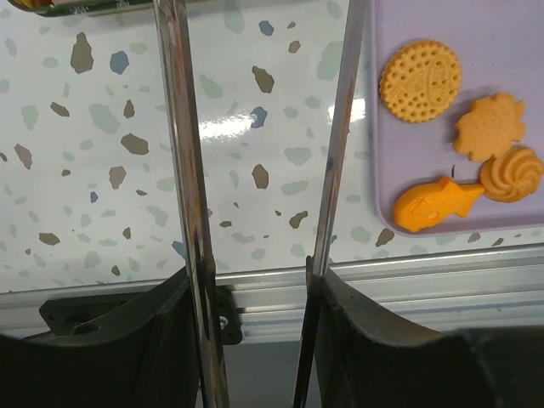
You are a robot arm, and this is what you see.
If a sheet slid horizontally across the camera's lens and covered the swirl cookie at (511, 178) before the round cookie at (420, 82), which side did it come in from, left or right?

right

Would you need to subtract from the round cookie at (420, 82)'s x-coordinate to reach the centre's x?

yes

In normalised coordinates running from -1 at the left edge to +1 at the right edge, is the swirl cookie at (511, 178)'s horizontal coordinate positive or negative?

positive

